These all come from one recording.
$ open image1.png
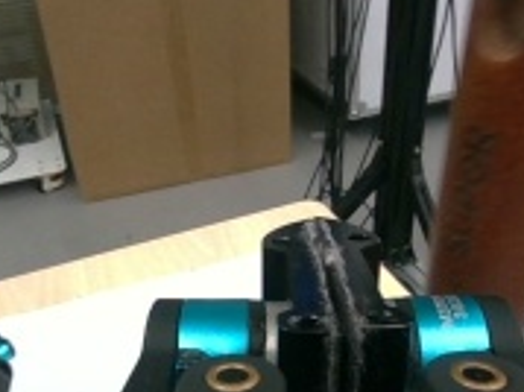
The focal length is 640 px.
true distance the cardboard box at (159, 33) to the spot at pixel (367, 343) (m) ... 1.9
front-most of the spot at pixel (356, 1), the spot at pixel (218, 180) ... spot at pixel (356, 1)
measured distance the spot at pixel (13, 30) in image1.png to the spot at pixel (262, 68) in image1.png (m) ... 1.0
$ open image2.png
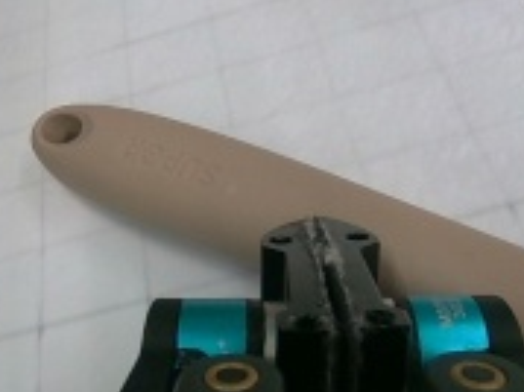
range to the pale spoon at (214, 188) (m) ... 0.1
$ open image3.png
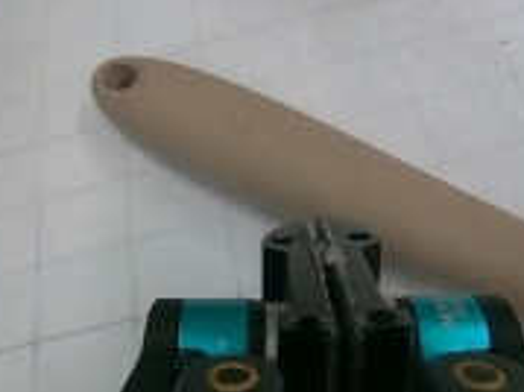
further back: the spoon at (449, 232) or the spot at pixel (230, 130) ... spot at pixel (230, 130)
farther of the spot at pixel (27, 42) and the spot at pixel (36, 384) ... spot at pixel (27, 42)
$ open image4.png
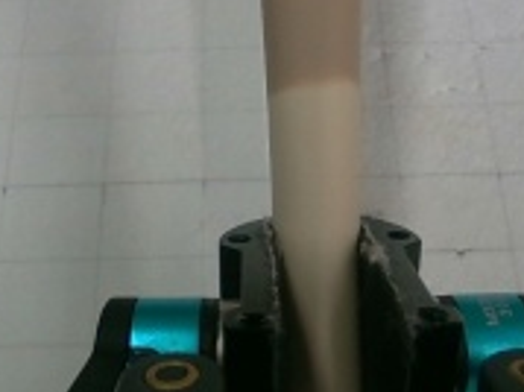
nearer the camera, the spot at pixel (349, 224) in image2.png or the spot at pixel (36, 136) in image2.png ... spot at pixel (349, 224) in image2.png
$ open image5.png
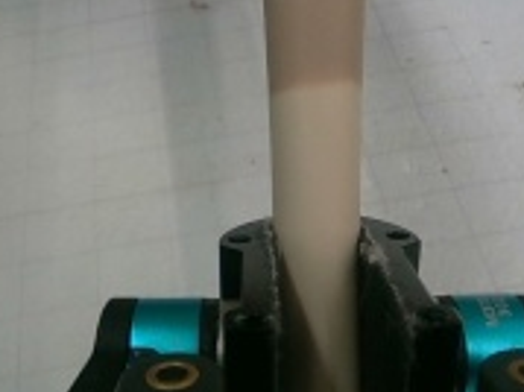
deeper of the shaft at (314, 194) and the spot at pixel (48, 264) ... spot at pixel (48, 264)
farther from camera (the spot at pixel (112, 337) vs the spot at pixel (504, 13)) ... spot at pixel (504, 13)
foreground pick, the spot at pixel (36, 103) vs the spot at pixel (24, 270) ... spot at pixel (24, 270)
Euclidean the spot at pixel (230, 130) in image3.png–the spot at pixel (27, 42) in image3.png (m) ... 0.1
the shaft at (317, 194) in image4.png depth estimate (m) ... 0.1
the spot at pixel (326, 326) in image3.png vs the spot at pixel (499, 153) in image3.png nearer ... spot at pixel (326, 326) in image3.png
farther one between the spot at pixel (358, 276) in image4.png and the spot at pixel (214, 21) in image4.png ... spot at pixel (214, 21) in image4.png
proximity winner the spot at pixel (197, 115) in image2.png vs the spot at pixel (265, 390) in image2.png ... spot at pixel (265, 390) in image2.png
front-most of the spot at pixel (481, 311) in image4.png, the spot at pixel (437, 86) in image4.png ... spot at pixel (481, 311) in image4.png
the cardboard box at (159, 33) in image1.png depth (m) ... 1.9
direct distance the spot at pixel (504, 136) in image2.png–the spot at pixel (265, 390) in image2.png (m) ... 0.1
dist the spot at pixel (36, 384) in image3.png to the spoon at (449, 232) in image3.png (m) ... 0.1
